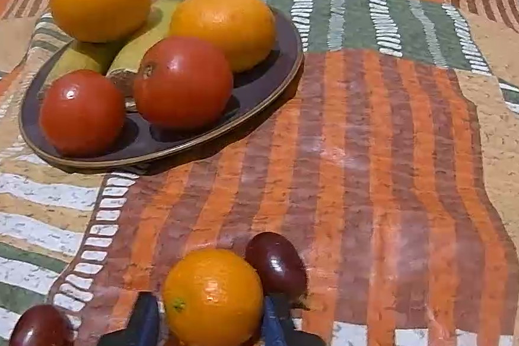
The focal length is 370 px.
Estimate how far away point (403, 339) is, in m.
0.11
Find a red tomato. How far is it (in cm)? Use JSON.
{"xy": [84, 110], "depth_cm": 17.0}
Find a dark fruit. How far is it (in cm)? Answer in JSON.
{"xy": [41, 337], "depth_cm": 12.0}
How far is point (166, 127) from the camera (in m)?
0.18
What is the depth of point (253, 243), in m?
0.13
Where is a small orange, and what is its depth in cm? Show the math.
Position in the image: (212, 295)
Opposite edges: (164, 301), (262, 301)
Size in pixels = 262 - 164 = 98 px
Real size ≈ 3.1 cm
Depth = focal length * real size / size in pixels = 370 * 3.1 / 98 = 11.7 cm
